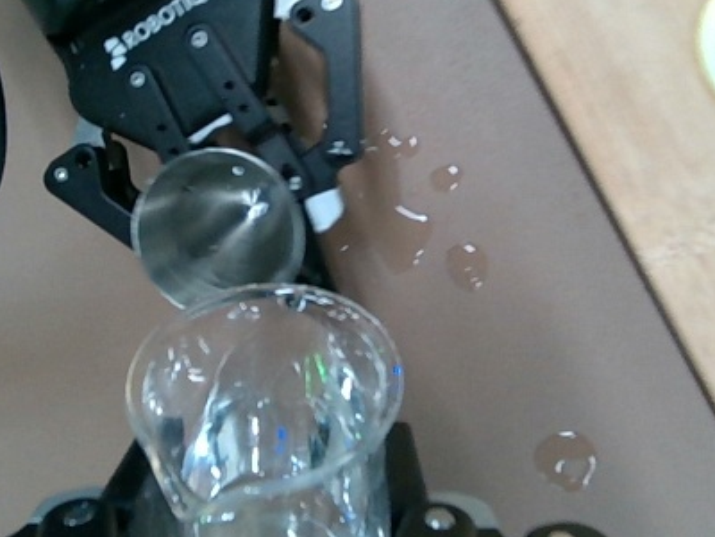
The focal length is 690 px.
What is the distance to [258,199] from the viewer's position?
0.664 ft

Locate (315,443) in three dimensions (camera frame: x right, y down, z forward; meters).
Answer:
(-0.009, 0.036, 0.145)

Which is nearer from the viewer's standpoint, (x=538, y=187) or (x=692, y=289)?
(x=692, y=289)

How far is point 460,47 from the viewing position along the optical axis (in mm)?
299

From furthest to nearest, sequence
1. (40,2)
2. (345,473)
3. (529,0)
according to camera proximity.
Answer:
(529,0) → (40,2) → (345,473)

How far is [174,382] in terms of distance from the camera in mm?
149

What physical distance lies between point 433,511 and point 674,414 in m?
0.222

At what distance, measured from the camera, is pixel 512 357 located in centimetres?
31.6

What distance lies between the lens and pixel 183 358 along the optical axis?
0.499 feet

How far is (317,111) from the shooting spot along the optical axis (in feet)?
1.038

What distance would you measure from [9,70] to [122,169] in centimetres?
15.6

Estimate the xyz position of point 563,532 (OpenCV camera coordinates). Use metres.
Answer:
(0.032, 0.041, 0.114)

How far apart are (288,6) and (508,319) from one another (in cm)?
17.0

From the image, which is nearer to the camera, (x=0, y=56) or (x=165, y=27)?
(x=165, y=27)

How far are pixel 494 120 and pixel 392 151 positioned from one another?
1.84 inches

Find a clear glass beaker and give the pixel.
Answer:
(267, 457)

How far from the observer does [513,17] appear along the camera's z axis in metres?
0.278

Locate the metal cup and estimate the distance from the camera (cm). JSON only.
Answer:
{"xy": [220, 224], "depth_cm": 20.4}

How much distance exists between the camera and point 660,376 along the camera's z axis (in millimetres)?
305
